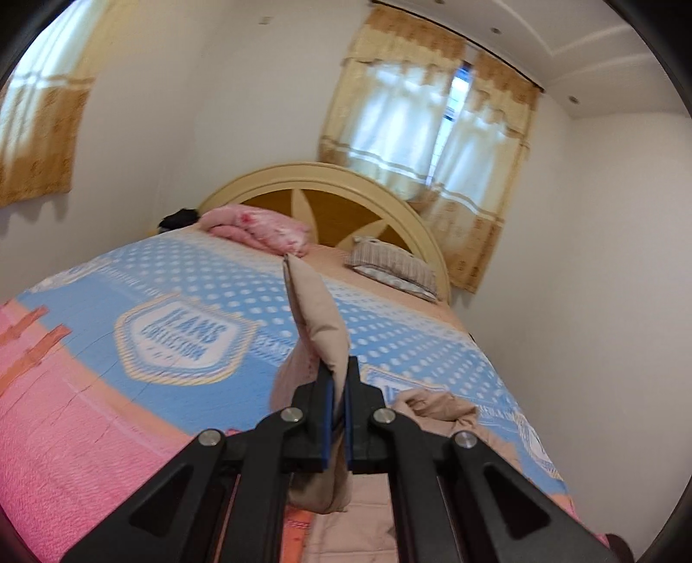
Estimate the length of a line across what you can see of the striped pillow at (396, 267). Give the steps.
Actual size ≈ 56.7 cm
Opposite edges: (352, 249), (436, 283)
Apparent size = sqrt((436 - 352)^2 + (283 - 249)^2) = 91 px
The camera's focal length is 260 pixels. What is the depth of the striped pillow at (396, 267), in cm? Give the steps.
Depth = focal length * actual size / apparent size = 260 * 56.7 / 91 = 162.0 cm
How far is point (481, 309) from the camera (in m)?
1.978
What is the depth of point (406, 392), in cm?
53.9
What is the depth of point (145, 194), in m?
1.531
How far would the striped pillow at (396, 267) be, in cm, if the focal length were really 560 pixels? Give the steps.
Depth = focal length * actual size / apparent size = 560 * 56.7 / 91 = 348.9 cm
